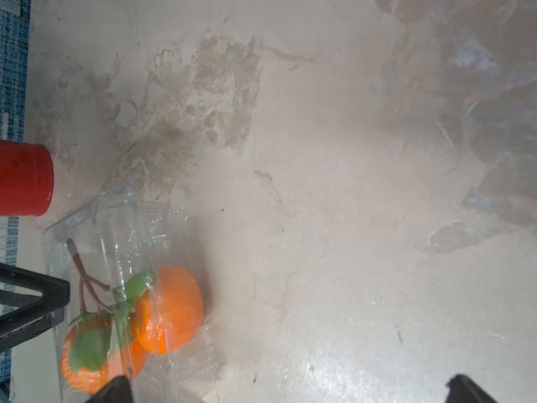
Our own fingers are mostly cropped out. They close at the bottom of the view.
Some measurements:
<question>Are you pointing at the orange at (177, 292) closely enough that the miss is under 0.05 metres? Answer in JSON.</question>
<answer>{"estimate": false}</answer>
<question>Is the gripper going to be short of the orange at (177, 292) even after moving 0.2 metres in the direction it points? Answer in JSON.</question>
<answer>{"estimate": false}</answer>
